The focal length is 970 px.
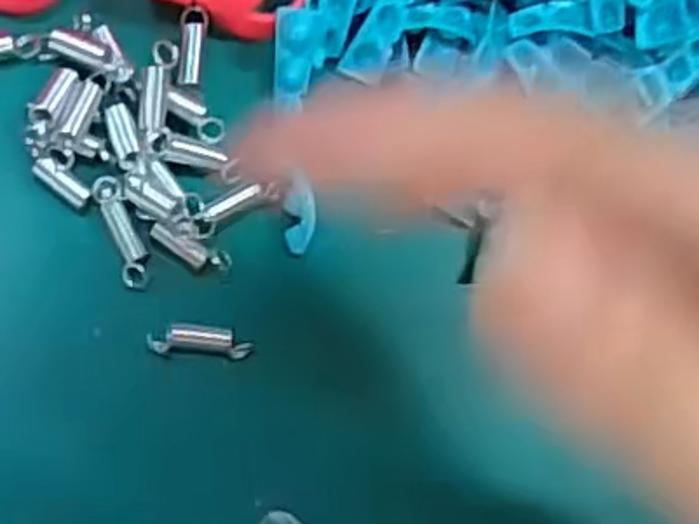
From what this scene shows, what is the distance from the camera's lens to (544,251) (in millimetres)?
127

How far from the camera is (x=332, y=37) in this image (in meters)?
0.27

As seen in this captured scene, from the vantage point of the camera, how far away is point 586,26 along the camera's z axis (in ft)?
0.87

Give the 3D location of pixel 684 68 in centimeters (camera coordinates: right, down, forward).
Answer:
(8.3, -4.8, 27.9)

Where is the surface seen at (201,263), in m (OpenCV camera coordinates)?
(-0.039, 0.001, 0.246)

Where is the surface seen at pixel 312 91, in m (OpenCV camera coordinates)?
(-0.012, -0.045, 0.269)

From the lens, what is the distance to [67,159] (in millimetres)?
239

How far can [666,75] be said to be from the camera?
27.4 centimetres

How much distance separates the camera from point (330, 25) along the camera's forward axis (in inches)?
10.54

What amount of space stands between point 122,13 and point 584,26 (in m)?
0.12

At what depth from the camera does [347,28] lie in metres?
0.27

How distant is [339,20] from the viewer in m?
0.27

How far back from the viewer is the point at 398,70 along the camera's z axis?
27.0 centimetres
